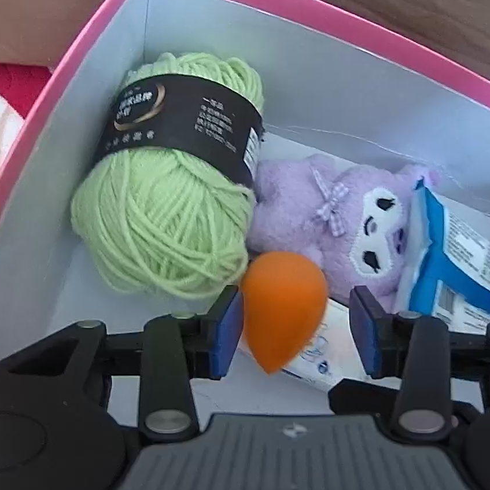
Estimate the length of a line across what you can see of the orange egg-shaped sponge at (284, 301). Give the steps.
True size ≈ 4.9 cm
Endpoints: (282, 251), (288, 361)
Size in pixels = sqrt((288 - 282)^2 + (361 - 251)^2) = 110 px
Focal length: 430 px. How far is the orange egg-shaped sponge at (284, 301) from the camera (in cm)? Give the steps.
Depth = focal length * true size / size in pixels = 430 * 4.9 / 110 = 19.2 cm
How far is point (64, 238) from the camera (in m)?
0.179
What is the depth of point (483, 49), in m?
0.201
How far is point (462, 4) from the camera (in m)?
0.187
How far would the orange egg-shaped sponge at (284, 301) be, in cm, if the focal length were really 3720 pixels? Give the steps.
Depth = focal length * true size / size in pixels = 3720 * 4.9 / 110 = 165.7 cm
